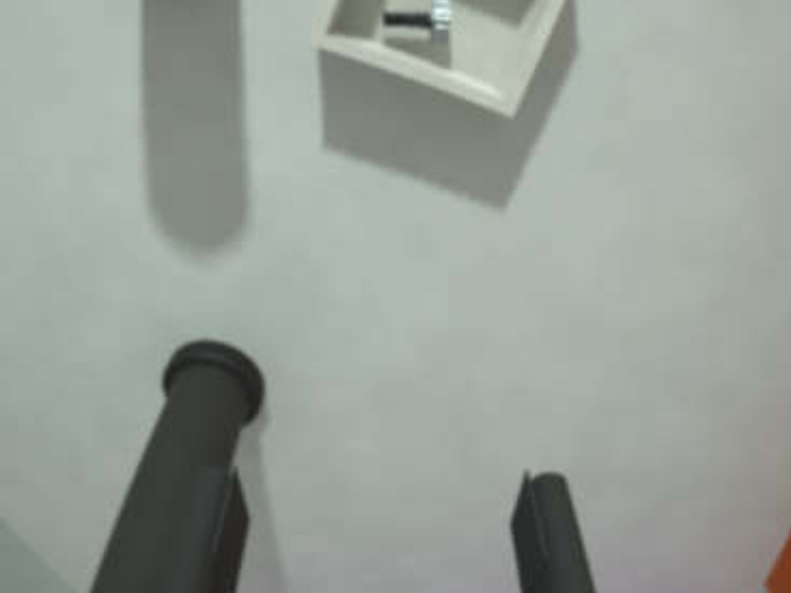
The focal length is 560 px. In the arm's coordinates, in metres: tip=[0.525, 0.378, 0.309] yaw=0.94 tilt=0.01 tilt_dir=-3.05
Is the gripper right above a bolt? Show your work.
Bolt: at (425, 20)
Where the gripper would land: (389, 138)
Offset right in the picture ≈ 0.020 m
Offset up in the picture ≈ 0.081 m
Picture right, in the arm's axes = (cos(yaw), sin(yaw)) = (cos(0.94), sin(0.94)) = (0.590, 0.808)
Picture up, in the arm's axes = (-sin(yaw), cos(yaw)) = (-0.808, 0.590)
Move = offset right × picture right + offset up × picture up = 0.020 × (0.590, 0.808) + 0.081 × (-0.808, 0.590) = (-0.054, 0.064) m
Target = tip + move = (0.525, 0.378) + (-0.054, 0.064) = (0.471, 0.442) m
Length of the move = √((-0.054)² + 0.064²) = 0.084 m
Lined up (within 0.02 m)? 0.084 ≥ 0.02, so no
